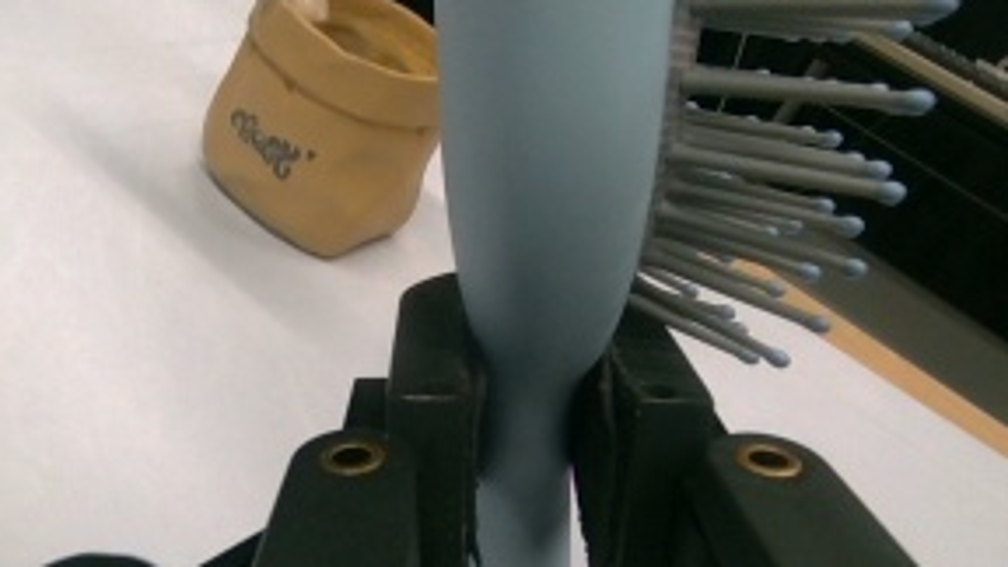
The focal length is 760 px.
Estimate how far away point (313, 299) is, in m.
0.261
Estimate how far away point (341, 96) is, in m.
0.242
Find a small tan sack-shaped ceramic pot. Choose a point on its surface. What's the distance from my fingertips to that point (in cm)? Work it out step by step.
Where the fingertips would meet: pixel (517, 365), depth ≈ 11.2 cm
Small tan sack-shaped ceramic pot: pixel (320, 120), depth ≈ 24.9 cm
Ahead = object depth − fingertip depth = 24.9 − 11.2 = 13.7 cm
Right of the fingertips ≈ -5.4 cm
Down from the fingertips ≈ -7.2 cm
Straight-line distance = √(ahead² + right² + down²) = √(13.7² + (-5.4)² + (-7.2)²) = 16.4 cm
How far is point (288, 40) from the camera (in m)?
0.243
